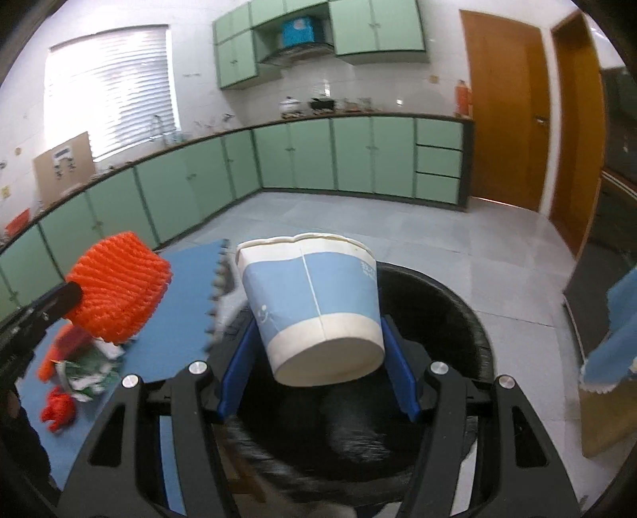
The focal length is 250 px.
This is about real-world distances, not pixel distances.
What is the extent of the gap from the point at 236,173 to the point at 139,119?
1.204m

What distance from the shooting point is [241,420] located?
20.4 centimetres

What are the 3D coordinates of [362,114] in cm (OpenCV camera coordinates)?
(34.4, -118.3, 170.4)

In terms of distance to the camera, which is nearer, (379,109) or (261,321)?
(261,321)

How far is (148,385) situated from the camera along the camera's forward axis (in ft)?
0.201

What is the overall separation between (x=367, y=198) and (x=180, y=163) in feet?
5.424

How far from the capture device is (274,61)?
1844mm

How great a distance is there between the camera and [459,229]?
1505mm

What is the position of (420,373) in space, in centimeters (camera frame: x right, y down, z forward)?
(3.4, 3.8, 7.2)

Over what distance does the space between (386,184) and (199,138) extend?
1681mm

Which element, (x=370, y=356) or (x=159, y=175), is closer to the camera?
(x=370, y=356)

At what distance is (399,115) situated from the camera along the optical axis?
1.565 metres

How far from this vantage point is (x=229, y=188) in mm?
2203

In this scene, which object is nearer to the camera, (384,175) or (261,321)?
(261,321)

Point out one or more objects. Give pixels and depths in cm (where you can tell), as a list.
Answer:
- blue cloth (613,338)
- bin (458,319): 27.7 cm
- blue-and-white paper cup (314,294): 9.5 cm

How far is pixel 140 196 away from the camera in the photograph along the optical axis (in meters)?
1.415

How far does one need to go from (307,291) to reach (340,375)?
0.139ft

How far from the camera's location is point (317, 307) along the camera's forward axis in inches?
3.58
